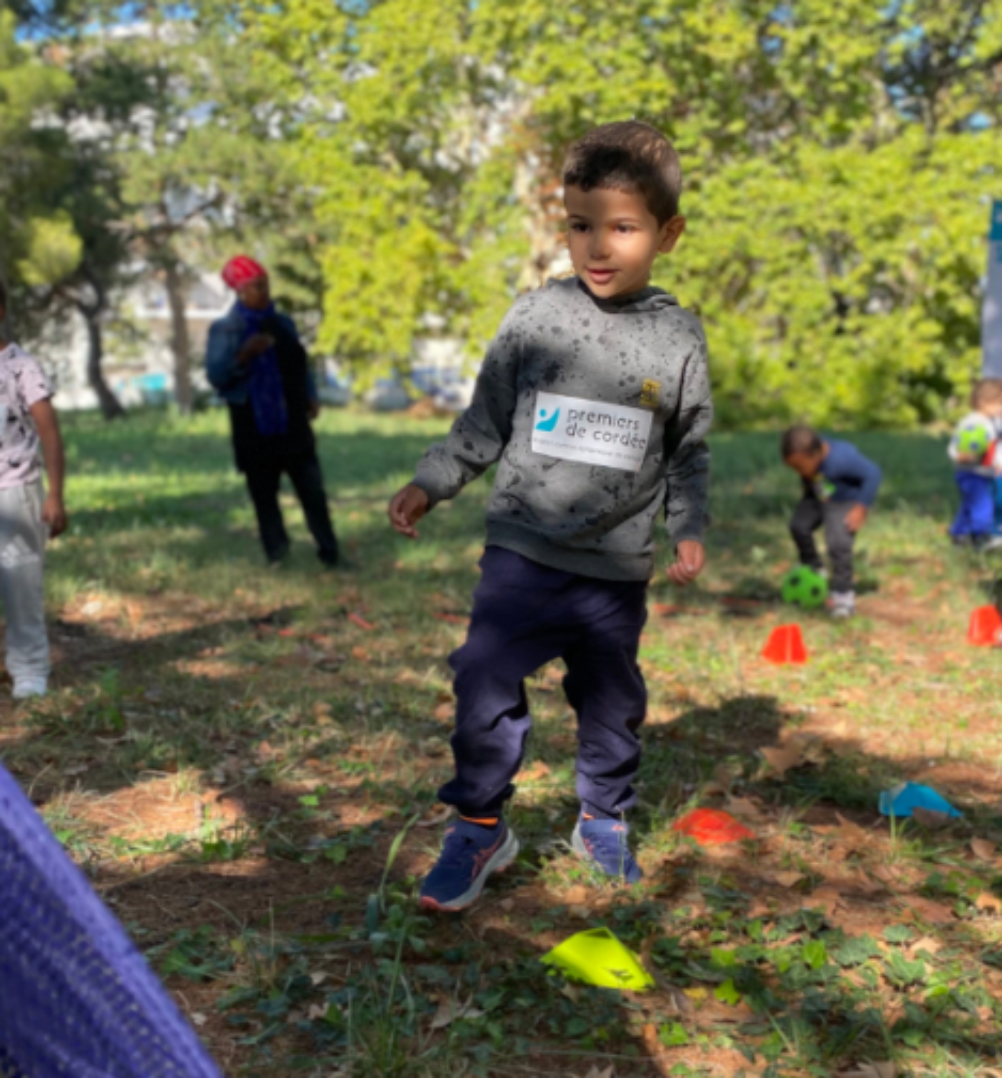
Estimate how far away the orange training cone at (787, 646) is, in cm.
616.4
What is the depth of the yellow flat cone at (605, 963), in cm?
288.5
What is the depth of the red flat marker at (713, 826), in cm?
381.2
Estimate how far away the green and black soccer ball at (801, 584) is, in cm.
753.1
